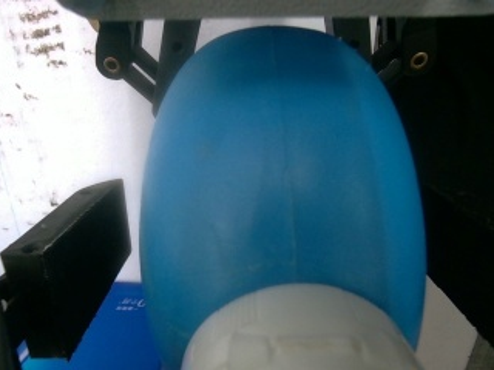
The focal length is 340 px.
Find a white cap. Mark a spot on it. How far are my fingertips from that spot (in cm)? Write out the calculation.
Where the fingertips would meet: pixel (265, 204), depth ≈ 11.2 cm
White cap: pixel (295, 327), depth ≈ 5.2 cm
Ahead = object depth - fingertip depth = 5.2 - 11.2 = -6.0 cm
Right of the fingertips ≈ -0.1 cm
Down from the fingertips ≈ 1.6 cm
Total distance = √(ahead² + right² + down²) = √((-6.0)² + (-0.1)² + 1.6²) = 6.2 cm
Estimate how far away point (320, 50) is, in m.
0.074
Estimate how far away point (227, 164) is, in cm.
6.4
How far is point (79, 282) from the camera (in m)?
0.079
